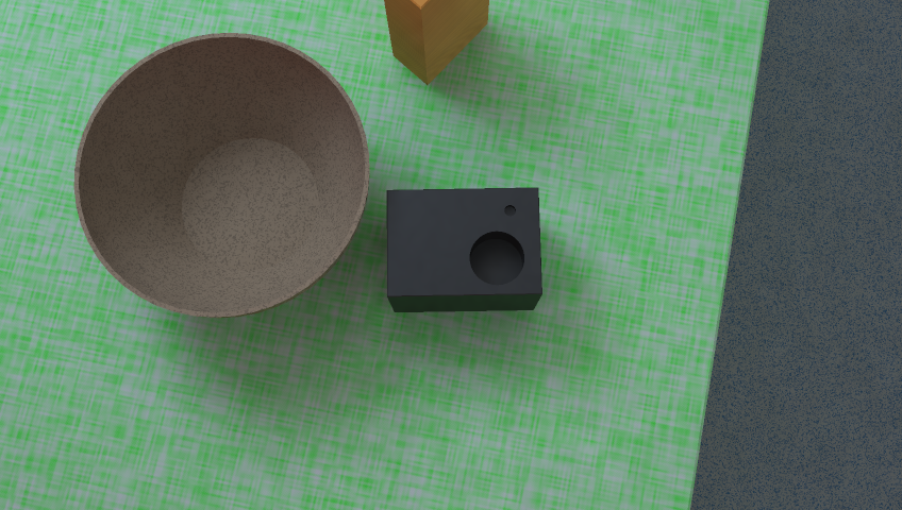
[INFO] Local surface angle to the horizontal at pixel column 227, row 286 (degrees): 53 deg
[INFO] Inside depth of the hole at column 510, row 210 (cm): 0.3 cm
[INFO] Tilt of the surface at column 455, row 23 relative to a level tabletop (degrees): 90 deg
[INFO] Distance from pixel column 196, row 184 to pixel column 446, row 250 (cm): 17.2 cm
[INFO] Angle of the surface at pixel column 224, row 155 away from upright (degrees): 90 deg
